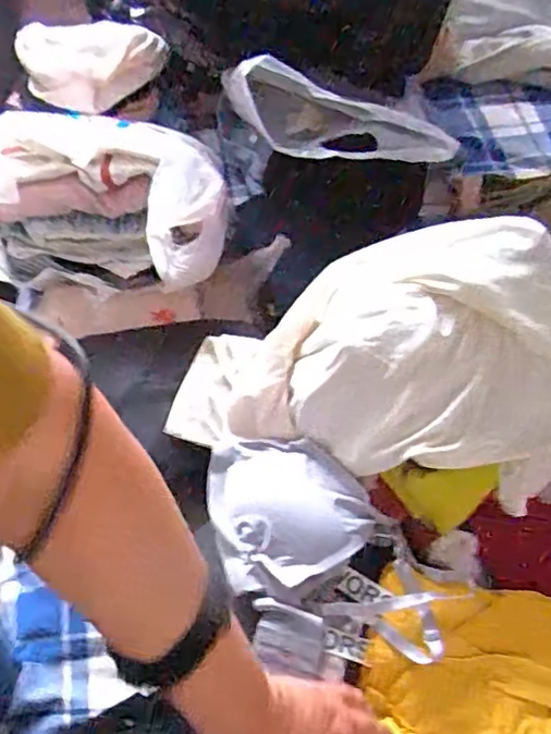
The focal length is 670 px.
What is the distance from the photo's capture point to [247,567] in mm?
554

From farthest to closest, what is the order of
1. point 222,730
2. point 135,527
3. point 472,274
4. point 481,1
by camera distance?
point 481,1
point 472,274
point 222,730
point 135,527

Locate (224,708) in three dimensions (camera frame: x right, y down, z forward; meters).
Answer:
(-0.031, 0.208, 0.385)

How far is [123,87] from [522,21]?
66.0 centimetres

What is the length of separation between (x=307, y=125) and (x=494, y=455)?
465 millimetres

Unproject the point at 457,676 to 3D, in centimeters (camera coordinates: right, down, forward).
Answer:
(15.5, 26.3, 54.1)

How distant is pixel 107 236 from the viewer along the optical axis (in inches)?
30.55

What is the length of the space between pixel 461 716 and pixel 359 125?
631 millimetres

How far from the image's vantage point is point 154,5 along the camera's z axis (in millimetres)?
897

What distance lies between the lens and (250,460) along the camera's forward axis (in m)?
0.614

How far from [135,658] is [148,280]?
513 millimetres

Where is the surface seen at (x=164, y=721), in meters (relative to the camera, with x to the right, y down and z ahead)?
(-0.097, 0.311, 0.555)

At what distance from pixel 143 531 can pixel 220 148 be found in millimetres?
763

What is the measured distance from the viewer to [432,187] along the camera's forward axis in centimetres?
93.1

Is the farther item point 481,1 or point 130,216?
point 481,1

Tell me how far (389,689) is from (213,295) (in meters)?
0.505

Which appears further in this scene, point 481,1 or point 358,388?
point 481,1

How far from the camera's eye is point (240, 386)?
69.0 cm

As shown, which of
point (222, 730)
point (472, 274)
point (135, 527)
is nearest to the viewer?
point (135, 527)

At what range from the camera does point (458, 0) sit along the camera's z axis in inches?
45.42

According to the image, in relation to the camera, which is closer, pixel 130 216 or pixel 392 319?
pixel 392 319

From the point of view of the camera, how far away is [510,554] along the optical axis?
706 millimetres

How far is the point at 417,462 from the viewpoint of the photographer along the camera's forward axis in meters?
0.549
